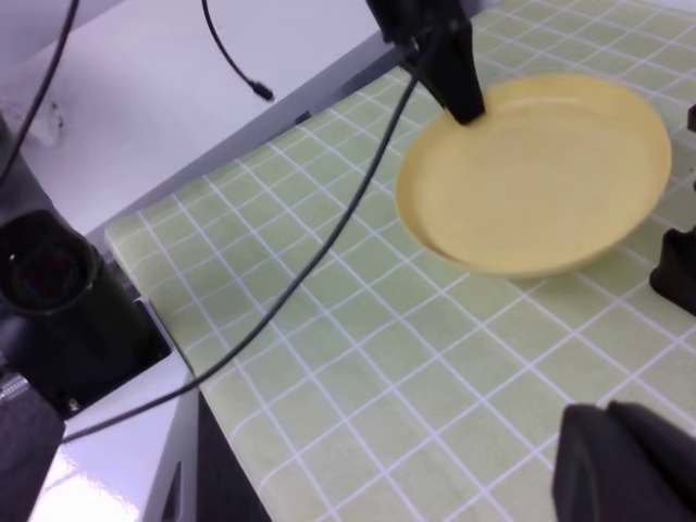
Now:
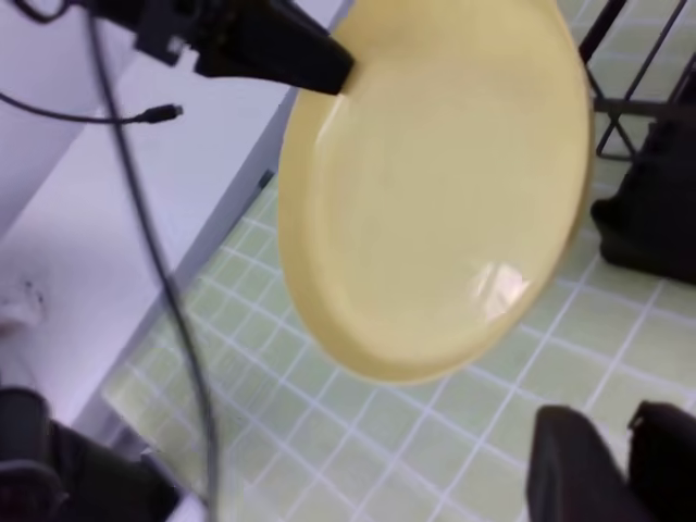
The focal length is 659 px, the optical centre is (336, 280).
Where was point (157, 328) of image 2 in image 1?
[181, 193]
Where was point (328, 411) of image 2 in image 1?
[338, 325]
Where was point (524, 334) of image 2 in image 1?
[553, 323]
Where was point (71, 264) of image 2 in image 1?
[103, 103]
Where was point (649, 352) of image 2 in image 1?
[667, 377]
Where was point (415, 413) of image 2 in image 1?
[425, 355]
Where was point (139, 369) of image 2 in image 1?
[150, 223]
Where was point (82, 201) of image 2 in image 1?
[133, 50]
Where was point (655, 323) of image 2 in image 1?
[680, 355]
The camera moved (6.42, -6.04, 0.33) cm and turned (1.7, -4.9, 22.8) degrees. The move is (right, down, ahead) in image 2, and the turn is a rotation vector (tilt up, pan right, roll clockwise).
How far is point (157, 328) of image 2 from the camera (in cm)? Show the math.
Match in image 1: (181, 193)
Lens distortion: small
Without the rotation = (181, 193) rotated by (-1.7, 4.9, -22.8) degrees = (221, 268)
Parallax in x = 221 - 157 = 64 px
Pixels from centre = 221 - 336 = -115 px
Depth = (focal length · move right - pixels from centre · move ahead) / parallax = (659 · 6.42 - (-115) · 0.33) / 64 = (4230.78 - (-37.95)) / 64 = 4268.73 / 64 = 66.7 cm
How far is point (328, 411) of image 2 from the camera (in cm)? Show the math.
Match in image 1: (338, 325)
Lens distortion: small
Without the rotation = (338, 325) rotated by (-1.7, 4.9, -22.8) degrees = (414, 329)
Parallax in x = 414 - 328 = 86 px
Pixels from centre = 414 - 336 = 78 px
Depth = (focal length · move right - pixels from centre · move ahead) / parallax = (659 · 6.42 - 78 · 0.33) / 86 = (4230.78 - 25.74) / 86 = 4205.04 / 86 = 48.9 cm
